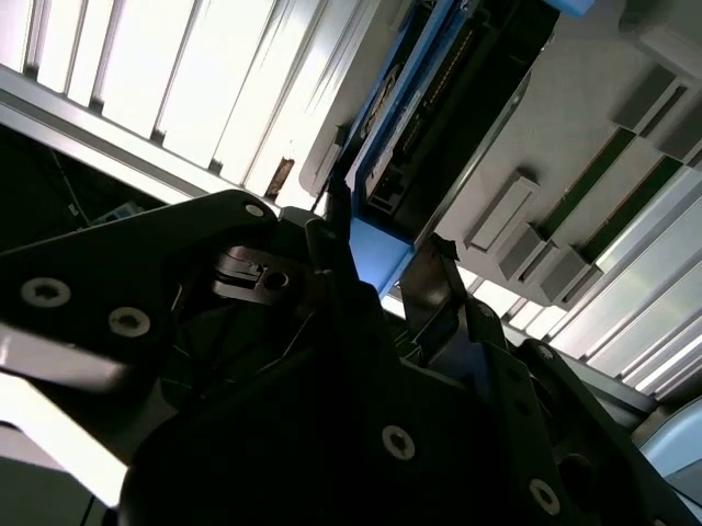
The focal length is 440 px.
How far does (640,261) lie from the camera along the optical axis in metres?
0.305

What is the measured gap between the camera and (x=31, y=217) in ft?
3.979

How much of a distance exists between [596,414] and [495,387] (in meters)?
0.035

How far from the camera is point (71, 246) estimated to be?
7.2 cm

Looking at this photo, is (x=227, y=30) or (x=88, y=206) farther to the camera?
(x=88, y=206)

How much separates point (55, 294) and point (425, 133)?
94 mm

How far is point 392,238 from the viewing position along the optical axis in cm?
12.7

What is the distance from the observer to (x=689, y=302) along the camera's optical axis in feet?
1.049

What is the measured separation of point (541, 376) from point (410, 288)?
0.051 meters

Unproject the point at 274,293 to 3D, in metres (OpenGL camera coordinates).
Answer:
(-0.018, -0.008, -0.107)

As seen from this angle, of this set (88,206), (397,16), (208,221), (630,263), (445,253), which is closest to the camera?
(208,221)

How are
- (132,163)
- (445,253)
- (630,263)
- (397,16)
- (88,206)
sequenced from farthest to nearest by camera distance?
1. (88,206)
2. (630,263)
3. (132,163)
4. (397,16)
5. (445,253)

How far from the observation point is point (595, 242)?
0.941 ft

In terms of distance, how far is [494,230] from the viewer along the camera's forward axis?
281mm

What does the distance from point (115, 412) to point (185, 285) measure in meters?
0.034

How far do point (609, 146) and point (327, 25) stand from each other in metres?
0.181

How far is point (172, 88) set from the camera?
260mm

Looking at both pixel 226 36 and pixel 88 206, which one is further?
pixel 88 206

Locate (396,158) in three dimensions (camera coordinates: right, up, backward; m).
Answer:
(0.013, 0.029, -0.122)

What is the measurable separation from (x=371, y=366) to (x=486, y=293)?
26.8cm

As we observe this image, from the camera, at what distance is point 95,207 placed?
1193mm

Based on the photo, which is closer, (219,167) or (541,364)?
(541,364)

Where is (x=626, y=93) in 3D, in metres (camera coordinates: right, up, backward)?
(0.158, 0.095, -0.244)
